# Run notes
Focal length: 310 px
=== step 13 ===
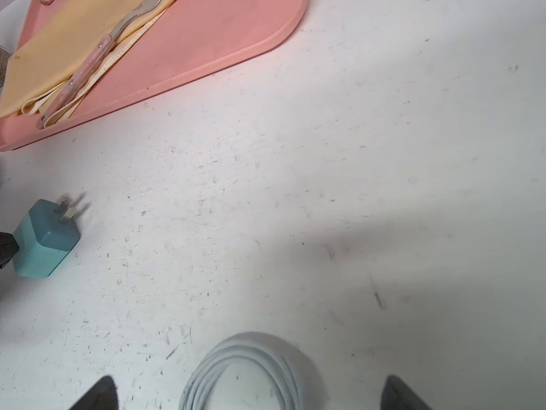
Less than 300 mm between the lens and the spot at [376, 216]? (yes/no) Yes
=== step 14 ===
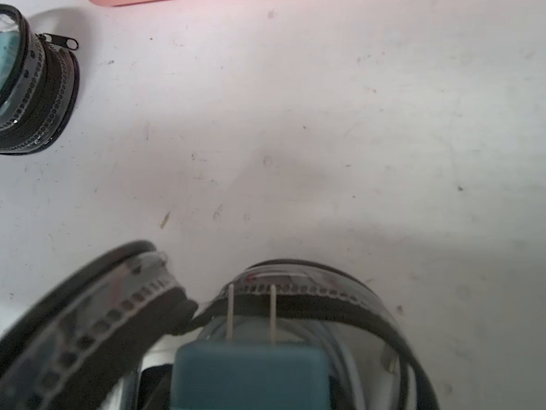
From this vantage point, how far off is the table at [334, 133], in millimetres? 131
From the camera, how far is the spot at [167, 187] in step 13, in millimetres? 223
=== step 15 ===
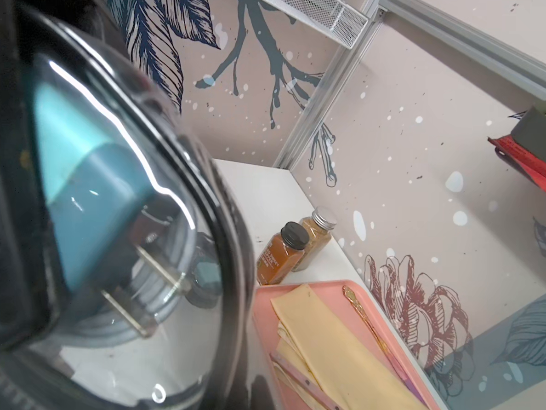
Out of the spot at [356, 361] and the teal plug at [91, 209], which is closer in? teal plug at [91, 209]
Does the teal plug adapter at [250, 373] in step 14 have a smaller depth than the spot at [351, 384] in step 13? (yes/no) Yes
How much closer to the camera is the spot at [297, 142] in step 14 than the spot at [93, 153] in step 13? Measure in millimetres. 137
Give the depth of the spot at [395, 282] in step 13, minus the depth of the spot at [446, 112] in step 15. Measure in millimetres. -448
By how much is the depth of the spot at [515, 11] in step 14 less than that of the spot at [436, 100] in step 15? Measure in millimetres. 492
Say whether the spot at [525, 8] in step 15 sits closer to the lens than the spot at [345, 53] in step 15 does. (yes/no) Yes
